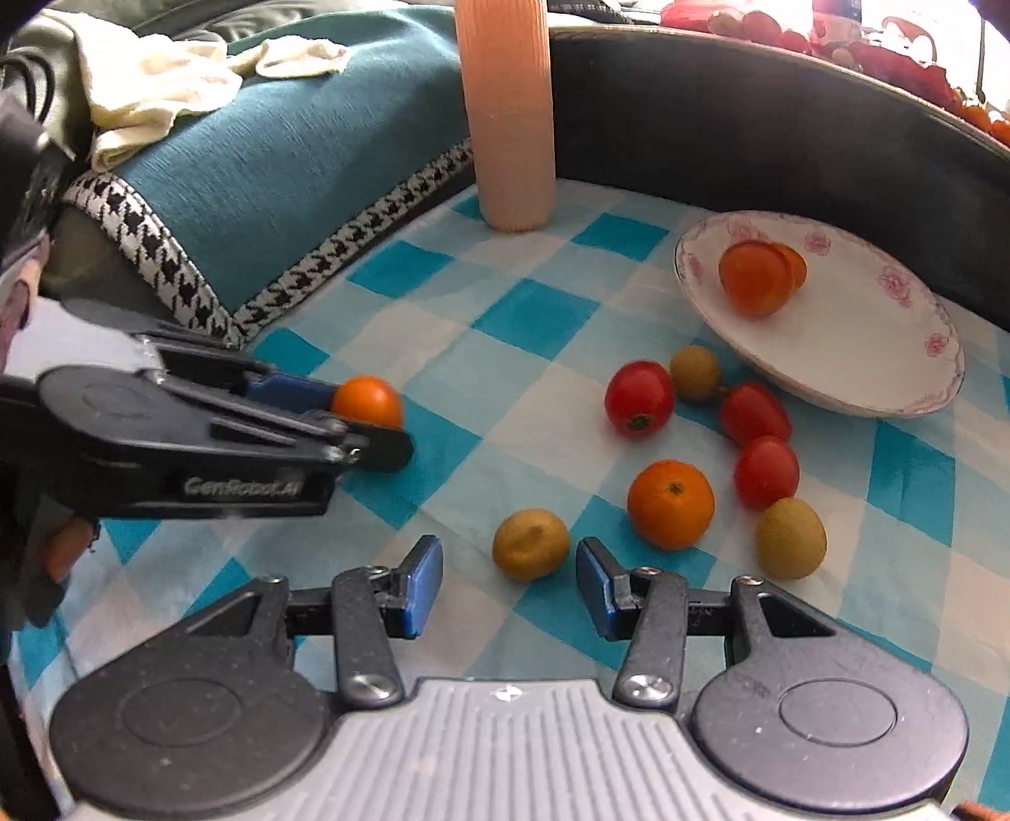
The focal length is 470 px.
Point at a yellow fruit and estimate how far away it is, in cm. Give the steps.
Position in the image: (532, 544)
Edges: (494, 562), (565, 526)
Apparent size = √((565 - 494)² + (562 - 526)²) = 80 px
Real size ≈ 2.8 cm
Distance from the camera = focal length · real size / apparent size = 470 · 2.8 / 80 = 16.4 cm
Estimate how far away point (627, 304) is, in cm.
26.3
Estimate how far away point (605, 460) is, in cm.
19.8
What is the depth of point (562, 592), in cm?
16.5
